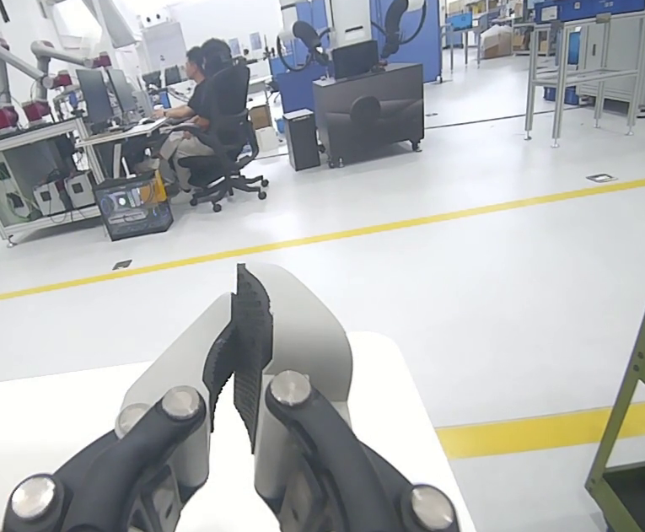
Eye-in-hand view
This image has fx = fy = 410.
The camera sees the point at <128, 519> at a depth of 5.8 cm.
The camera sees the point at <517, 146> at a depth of 377.6 cm.
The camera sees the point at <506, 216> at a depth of 261.0 cm.
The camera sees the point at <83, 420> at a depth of 45.9 cm.
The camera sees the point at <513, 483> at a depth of 105.1 cm.
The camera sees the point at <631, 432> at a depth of 113.0 cm.
